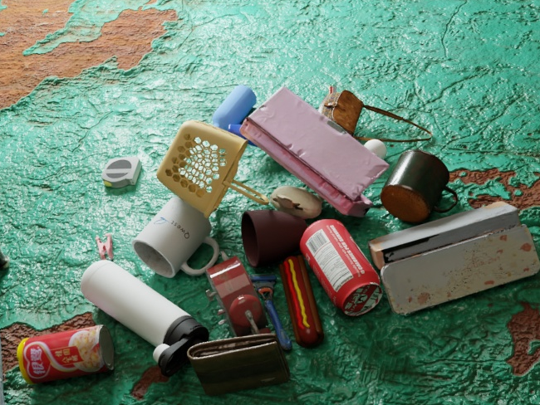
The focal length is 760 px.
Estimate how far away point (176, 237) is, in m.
1.145
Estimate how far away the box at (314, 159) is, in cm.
118.8
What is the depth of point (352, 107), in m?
1.266
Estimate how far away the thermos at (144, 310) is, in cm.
110.1
